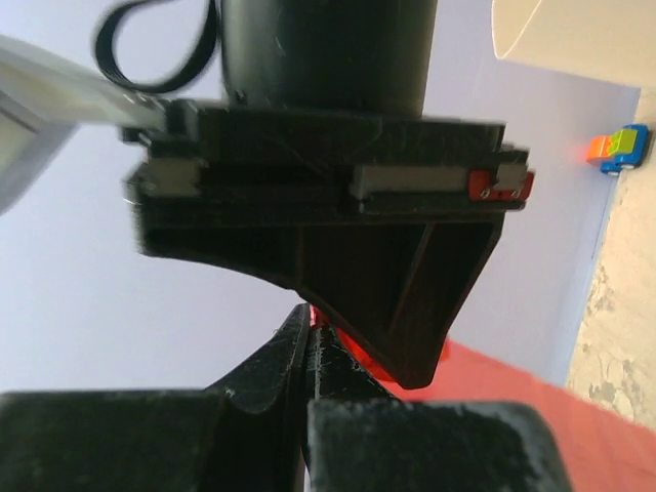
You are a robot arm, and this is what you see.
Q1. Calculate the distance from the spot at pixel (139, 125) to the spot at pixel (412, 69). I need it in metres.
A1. 0.064 metres

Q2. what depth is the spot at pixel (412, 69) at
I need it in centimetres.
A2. 9.7 centimetres

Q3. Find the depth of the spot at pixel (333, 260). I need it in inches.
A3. 4.7 inches

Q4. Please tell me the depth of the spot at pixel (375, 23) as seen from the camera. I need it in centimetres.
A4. 8.7 centimetres

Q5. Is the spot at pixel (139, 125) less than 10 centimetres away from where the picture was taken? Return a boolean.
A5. true

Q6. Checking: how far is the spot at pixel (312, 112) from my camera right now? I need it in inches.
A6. 3.2 inches

